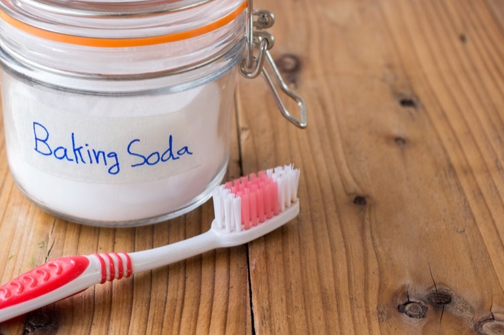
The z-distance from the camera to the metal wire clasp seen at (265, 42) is 45.0 centimetres.
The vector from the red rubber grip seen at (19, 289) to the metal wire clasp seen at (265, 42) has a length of 13.0 centimetres.
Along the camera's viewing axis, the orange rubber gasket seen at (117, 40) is 41.0 centimetres out.
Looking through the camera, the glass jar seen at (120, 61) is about 41.7 centimetres away.
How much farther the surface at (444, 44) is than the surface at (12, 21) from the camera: 17.4 centimetres.
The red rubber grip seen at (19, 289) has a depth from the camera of 40.6 centimetres.
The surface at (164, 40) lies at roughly 41.3 centimetres from the camera.
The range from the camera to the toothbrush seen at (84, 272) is 41.5 centimetres.
